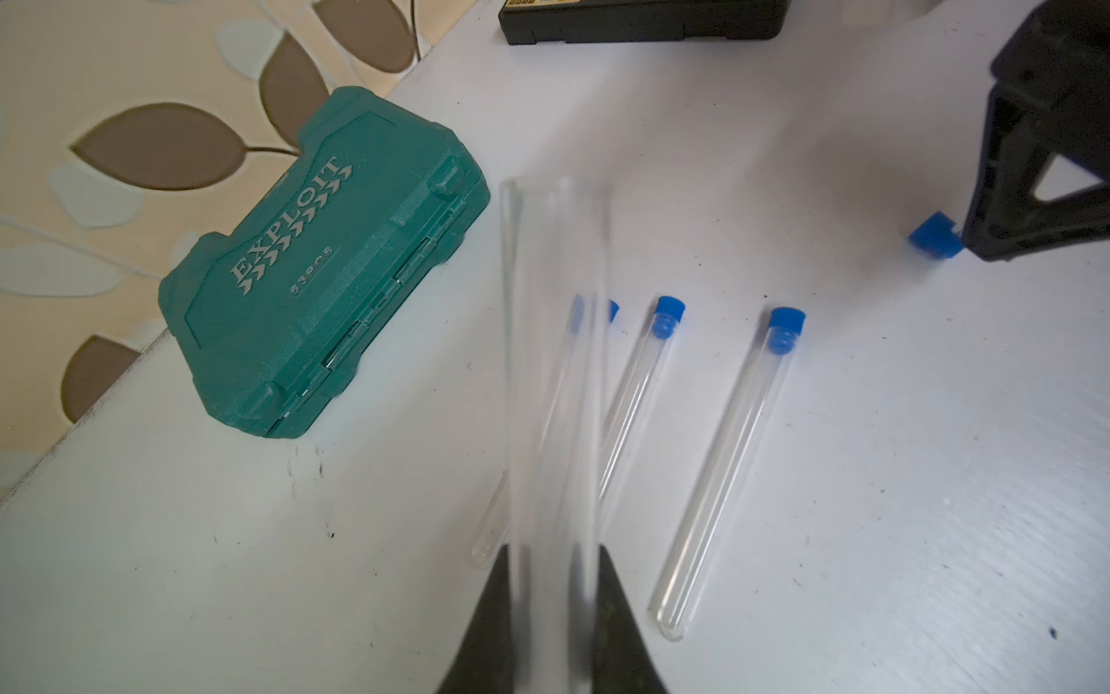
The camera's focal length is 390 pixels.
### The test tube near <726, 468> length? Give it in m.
0.162 meters

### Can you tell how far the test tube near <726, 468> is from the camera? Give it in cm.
19.3 centimeters

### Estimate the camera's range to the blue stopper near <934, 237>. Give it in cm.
20.0 centimeters

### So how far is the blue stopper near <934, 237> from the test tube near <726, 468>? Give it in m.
0.156 meters

